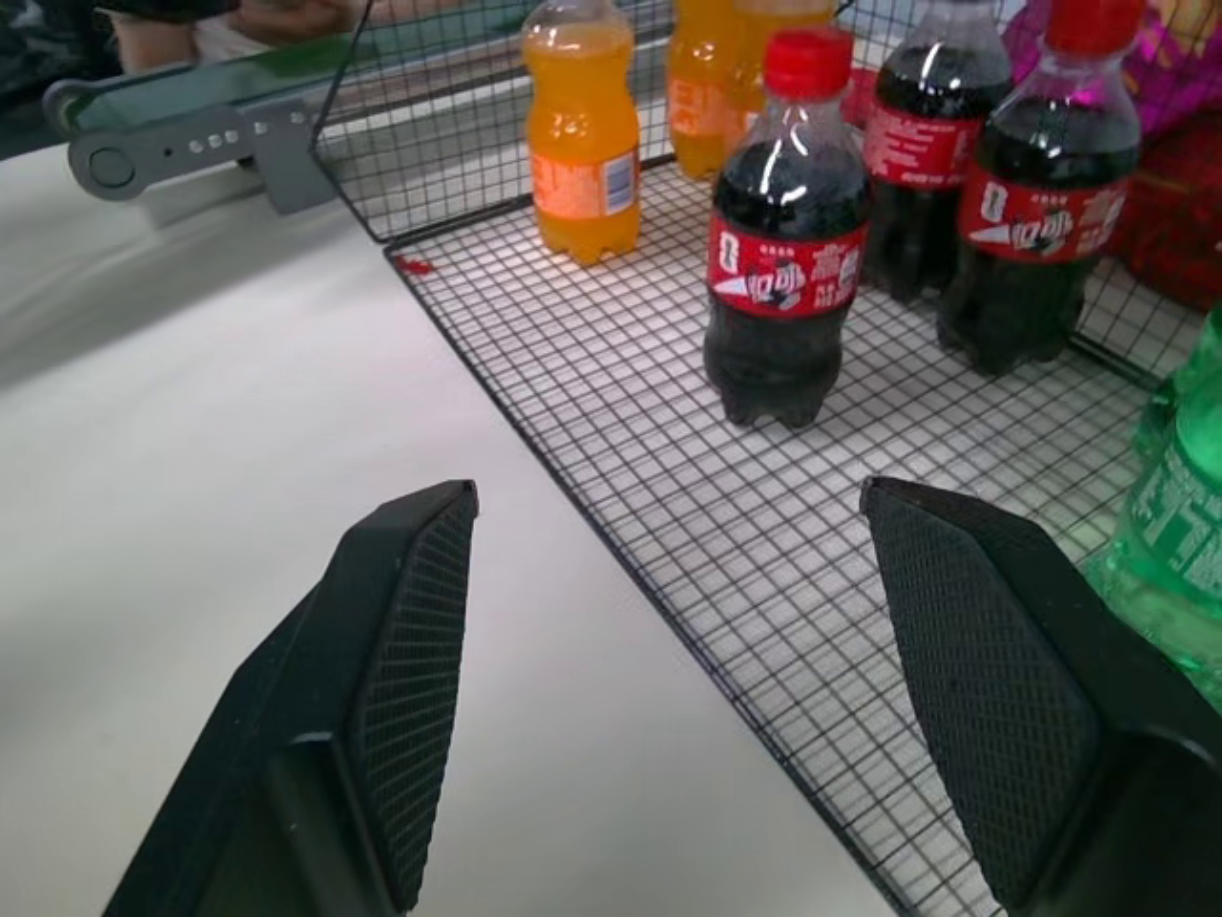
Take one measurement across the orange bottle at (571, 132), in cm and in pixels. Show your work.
Real size: about 6.0 cm
Opposite edges: (527, 134), (638, 129)
Size in the image = sqrt((638 - 527)^2 + (134 - 129)^2) = 111 px
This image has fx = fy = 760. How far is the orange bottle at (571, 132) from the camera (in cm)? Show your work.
Depth = focal length * real size / size in the image = 760 * 6.0 / 111 = 41.1 cm
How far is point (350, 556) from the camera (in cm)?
7.6
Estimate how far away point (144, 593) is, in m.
0.292
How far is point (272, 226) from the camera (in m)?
0.495
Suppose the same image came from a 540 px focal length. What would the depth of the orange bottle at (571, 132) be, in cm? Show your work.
Depth = focal length * real size / size in the image = 540 * 6.0 / 111 = 29.2 cm
